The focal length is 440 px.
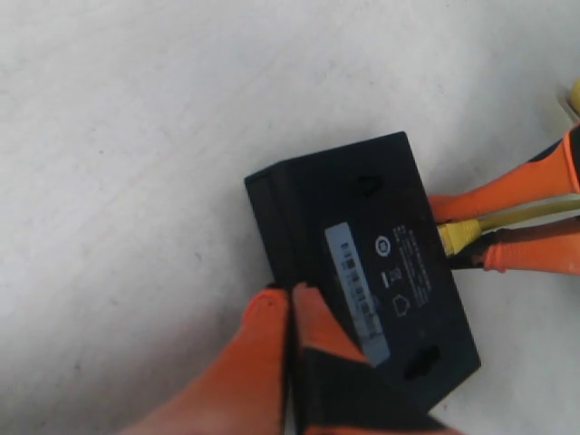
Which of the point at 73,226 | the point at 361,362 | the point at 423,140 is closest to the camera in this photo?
the point at 361,362

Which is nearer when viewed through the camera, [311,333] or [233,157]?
[311,333]

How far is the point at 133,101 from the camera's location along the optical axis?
11.9 cm

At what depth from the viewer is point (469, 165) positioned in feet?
0.64

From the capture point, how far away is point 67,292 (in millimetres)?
101

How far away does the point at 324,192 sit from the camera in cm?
11.3

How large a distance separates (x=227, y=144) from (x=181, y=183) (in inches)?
0.75

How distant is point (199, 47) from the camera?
0.14 metres

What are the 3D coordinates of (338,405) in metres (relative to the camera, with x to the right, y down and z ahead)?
(0.007, 0.031, 0.066)

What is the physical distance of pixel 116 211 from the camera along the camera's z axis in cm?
11.0

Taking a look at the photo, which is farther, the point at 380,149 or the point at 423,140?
the point at 423,140

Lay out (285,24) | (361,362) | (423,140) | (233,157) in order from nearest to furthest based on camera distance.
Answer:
(361,362)
(233,157)
(285,24)
(423,140)

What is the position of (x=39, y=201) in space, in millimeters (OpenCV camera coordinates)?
(-57, 1, 102)

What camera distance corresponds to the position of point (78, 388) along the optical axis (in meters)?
0.10

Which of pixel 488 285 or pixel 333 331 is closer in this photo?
pixel 333 331

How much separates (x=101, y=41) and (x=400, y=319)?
4.30 inches

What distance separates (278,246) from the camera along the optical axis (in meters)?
0.12

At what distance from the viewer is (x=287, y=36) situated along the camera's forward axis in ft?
0.51

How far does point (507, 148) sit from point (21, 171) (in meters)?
0.20

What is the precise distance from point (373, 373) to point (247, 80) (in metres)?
0.10

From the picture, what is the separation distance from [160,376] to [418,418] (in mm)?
67

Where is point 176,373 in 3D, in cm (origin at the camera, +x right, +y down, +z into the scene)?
(-2.7, 4.3, 10.9)

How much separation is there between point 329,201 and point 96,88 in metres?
0.07
